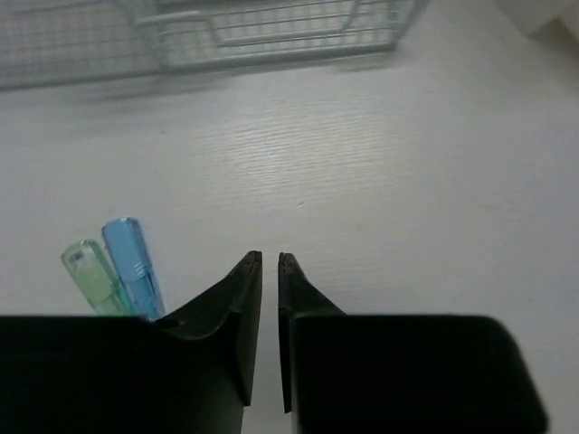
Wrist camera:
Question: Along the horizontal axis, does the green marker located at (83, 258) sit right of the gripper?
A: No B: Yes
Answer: A

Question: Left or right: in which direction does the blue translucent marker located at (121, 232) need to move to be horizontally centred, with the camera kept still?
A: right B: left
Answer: A

